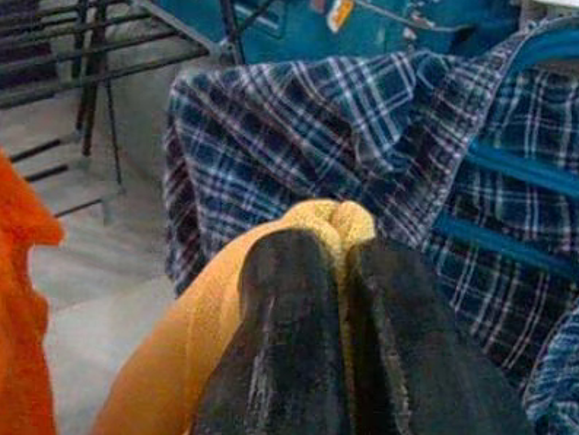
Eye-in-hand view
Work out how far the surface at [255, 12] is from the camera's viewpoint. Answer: Around 83.1 centimeters.
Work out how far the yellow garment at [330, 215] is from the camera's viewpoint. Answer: Around 10.9 centimeters.
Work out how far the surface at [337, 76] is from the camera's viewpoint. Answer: Around 26.5 centimeters.
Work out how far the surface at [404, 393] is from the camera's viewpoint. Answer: Around 6.1 centimeters.
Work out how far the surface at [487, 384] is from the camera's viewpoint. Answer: Around 6.3 centimeters.
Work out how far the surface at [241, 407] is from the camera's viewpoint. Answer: Around 6.1 centimeters.
